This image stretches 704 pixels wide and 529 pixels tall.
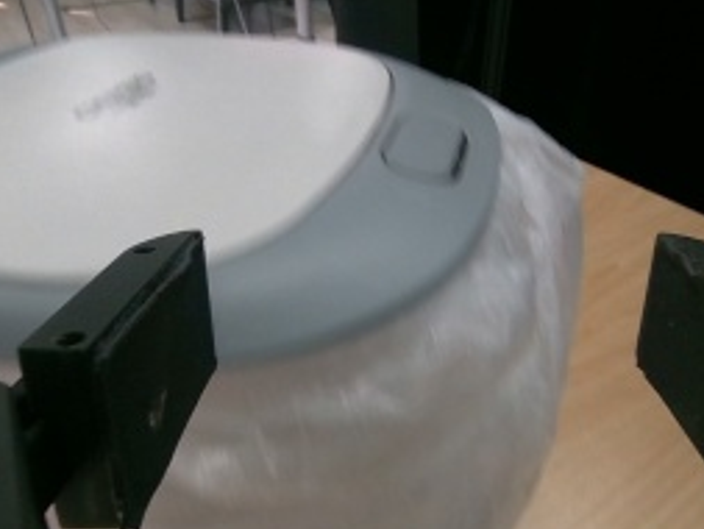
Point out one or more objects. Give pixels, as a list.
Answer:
- lid (148, 140)

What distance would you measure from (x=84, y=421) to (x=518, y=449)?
12.5 cm

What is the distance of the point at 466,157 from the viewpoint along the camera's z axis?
0.170 m

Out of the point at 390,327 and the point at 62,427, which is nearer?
the point at 62,427

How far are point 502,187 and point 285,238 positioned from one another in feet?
0.220

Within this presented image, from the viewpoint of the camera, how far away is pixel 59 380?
69mm

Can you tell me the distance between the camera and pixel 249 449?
0.114 metres

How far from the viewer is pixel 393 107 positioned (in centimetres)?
19.1

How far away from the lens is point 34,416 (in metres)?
0.072

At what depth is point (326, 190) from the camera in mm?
151

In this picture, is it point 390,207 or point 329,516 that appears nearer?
point 329,516

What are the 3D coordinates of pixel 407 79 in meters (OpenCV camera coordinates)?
(0.020, -0.065, 0.214)

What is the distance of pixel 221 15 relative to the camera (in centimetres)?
308.3

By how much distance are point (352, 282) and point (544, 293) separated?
7.1 centimetres

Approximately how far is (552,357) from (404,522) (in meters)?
0.065

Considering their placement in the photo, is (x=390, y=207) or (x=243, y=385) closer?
(x=243, y=385)

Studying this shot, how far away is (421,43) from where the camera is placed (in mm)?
1734

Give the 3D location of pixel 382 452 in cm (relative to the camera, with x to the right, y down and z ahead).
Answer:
(0.6, 3.7, 11.9)
